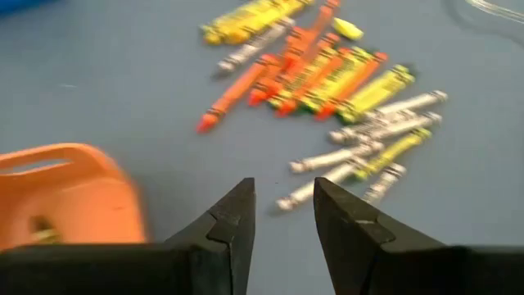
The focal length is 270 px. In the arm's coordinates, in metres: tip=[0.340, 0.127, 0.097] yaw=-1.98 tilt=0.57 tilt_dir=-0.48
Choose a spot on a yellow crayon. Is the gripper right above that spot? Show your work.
Yellow crayon: pixel (421, 134)
Going straight down, the gripper lands at: (270, 197)
Gap right in the picture ≈ 0.134 m
Gap up in the picture ≈ 0.054 m
Picture right, in the arm's axes = (cos(yaw), sin(yaw)) = (cos(-1.98), sin(-1.98)) = (-0.398, -0.917)
Picture up, in the arm's axes = (-sin(yaw), cos(yaw)) = (0.917, -0.398)
Move = gap right × picture right + gap up × picture up = 0.134 × (-0.398, -0.917) + 0.054 × (0.917, -0.398) = (-0.004, -0.144) m
Target = tip + move = (0.340, 0.127) + (-0.004, -0.144) = (0.336, -0.017) m
Length of the move = √((-0.004)² + (-0.144)²) = 0.144 m
Lined up (within 0.02 m)? 0.144 ≥ 0.02, so no
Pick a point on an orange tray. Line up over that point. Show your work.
Orange tray: pixel (77, 192)
Going straight down, the gripper lands at: (270, 197)
Gap right in the picture ≈ -0.143 m
Gap up in the picture ≈ 0.003 m
Picture right, in the arm's axes = (cos(yaw), sin(yaw)) = (cos(-1.98), sin(-1.98)) = (-0.398, -0.917)
Picture up, in the arm's axes = (-sin(yaw), cos(yaw)) = (0.917, -0.398)
Move = gap right × picture right + gap up × picture up = -0.143 × (-0.398, -0.917) + 0.003 × (0.917, -0.398) = (0.060, 0.130) m
Target = tip + move = (0.340, 0.127) + (0.060, 0.130) = (0.400, 0.257) m
Length of the move = √(0.060² + 0.130²) = 0.143 m
Lined up before moving (within 0.02 m)? 0.143 ≥ 0.02, so no
